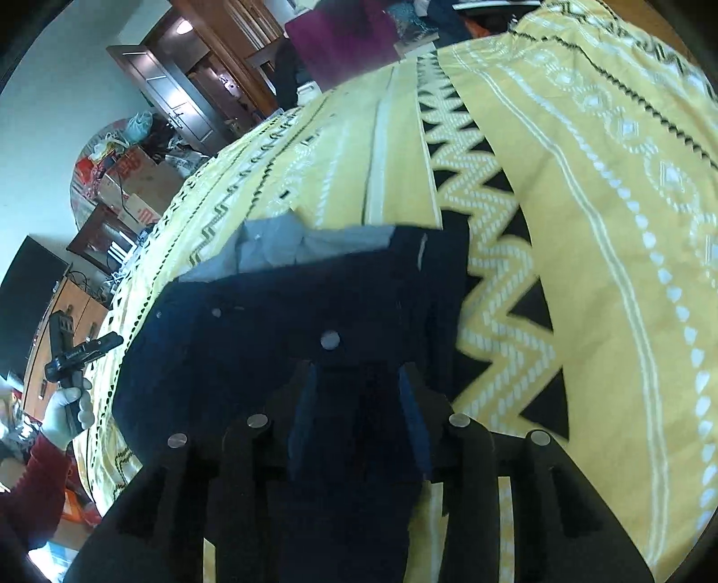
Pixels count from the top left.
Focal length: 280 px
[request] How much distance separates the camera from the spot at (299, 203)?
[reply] 41.8 centimeters.
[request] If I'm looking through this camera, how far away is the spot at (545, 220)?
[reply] 20.0 centimeters.
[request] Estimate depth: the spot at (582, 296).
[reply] 15.6 centimeters.
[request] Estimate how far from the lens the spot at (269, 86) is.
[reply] 143.0 centimeters.
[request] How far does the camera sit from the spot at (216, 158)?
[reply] 106.2 centimeters.
